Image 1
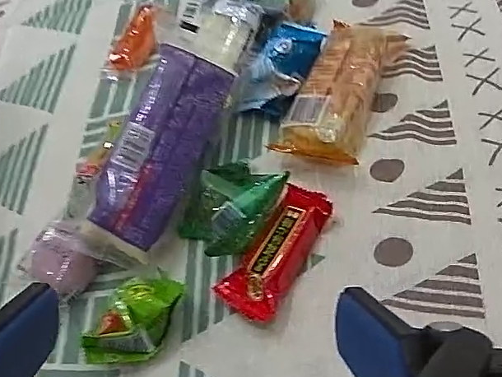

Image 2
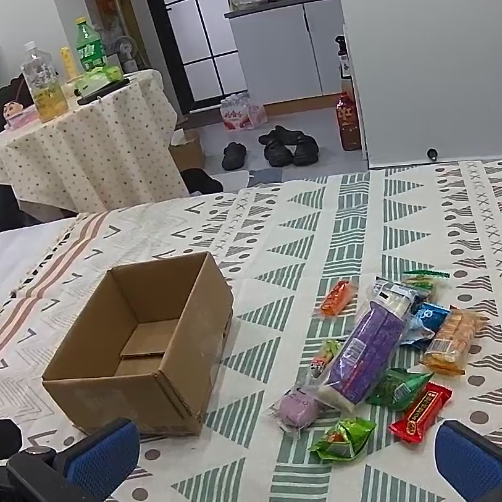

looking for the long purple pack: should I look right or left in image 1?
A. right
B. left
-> B
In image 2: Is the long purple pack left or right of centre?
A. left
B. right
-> B
